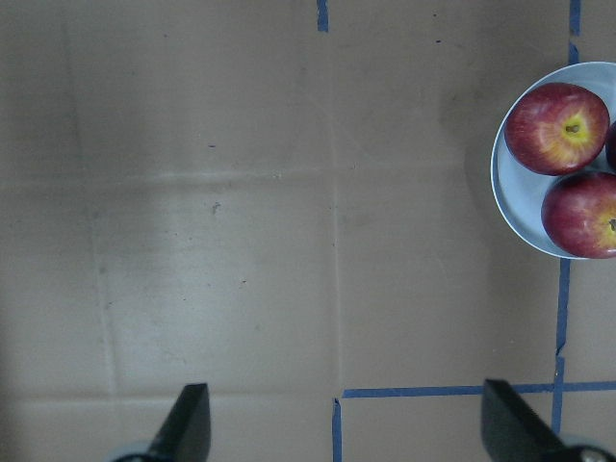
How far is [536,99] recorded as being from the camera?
1.217ft

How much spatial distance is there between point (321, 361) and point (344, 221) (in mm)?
152

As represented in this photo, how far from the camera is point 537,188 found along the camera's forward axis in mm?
429

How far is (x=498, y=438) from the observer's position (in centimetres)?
13.2

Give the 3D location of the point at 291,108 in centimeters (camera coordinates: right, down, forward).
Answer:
(-1.8, -12.1, 43.4)

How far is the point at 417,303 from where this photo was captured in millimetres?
464

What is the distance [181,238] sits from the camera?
18.05 inches

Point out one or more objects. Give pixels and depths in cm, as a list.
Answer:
- plate (514, 201): 43.1 cm

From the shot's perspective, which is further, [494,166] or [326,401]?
[326,401]

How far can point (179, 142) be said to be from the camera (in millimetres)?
443

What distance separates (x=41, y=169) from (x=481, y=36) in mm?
450

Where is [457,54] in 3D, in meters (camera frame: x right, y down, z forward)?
(0.140, -0.168, 0.422)

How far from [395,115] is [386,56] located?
0.056m

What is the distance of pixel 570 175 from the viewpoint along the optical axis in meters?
0.404

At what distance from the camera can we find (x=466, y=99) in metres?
0.428

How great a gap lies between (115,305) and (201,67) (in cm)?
26.0

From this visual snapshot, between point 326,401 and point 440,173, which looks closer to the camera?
point 440,173
